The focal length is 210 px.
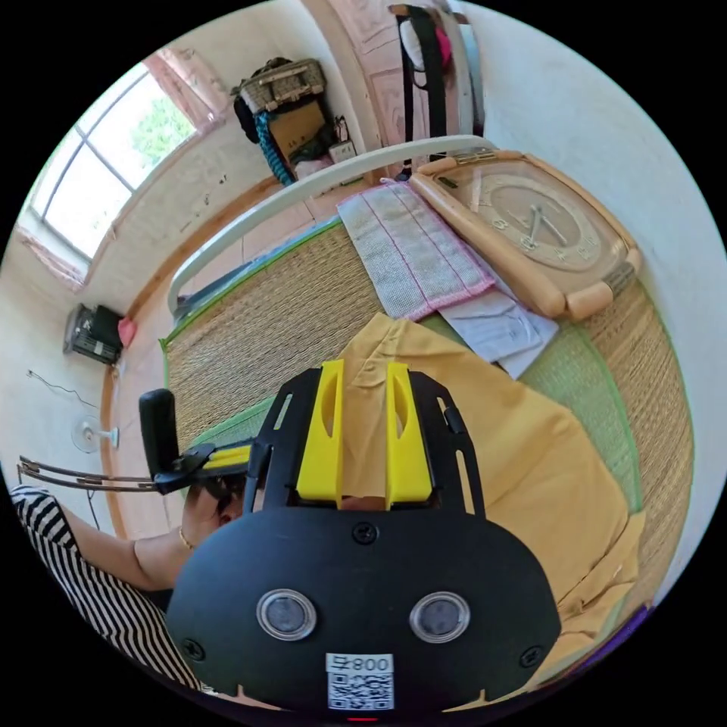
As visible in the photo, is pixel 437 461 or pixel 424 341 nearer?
pixel 437 461

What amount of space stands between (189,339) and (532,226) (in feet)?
2.07

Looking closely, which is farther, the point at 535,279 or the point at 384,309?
the point at 384,309

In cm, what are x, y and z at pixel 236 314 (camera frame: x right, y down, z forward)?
(-22.4, -9.3, 32.0)

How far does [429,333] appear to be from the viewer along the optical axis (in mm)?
230

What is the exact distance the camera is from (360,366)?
0.24 m

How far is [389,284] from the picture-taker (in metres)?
0.26

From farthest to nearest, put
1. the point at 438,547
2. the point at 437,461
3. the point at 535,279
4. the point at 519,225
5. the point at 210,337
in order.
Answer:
the point at 210,337 → the point at 519,225 → the point at 535,279 → the point at 437,461 → the point at 438,547

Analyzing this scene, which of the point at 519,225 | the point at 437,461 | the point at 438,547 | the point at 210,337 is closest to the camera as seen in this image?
the point at 438,547

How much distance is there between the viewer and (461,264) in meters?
0.24

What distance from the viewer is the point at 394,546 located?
41 millimetres

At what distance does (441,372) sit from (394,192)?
0.33m

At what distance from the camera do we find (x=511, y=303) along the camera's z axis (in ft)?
0.73

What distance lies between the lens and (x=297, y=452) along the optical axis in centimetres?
6.9

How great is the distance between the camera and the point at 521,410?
192 millimetres

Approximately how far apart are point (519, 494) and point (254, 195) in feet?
8.86

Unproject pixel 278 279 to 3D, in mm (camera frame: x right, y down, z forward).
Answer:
(-147, -147, 317)

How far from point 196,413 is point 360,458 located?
11.42 inches

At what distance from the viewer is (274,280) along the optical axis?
12.56 inches

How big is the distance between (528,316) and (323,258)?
305 millimetres

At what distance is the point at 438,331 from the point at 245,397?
0.27 m

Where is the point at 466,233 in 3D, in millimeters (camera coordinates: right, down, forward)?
(131, -177, 229)

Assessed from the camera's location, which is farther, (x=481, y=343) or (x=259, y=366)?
(x=259, y=366)
